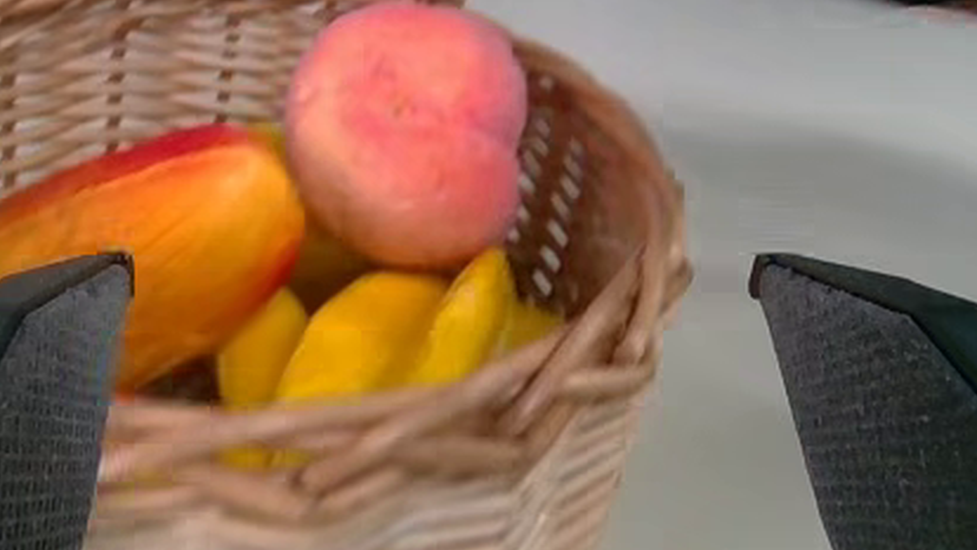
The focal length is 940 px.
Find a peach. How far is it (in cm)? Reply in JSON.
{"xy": [404, 97], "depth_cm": 22.4}
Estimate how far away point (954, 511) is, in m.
0.069
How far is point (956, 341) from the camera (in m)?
0.072
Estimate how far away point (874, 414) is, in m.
0.081
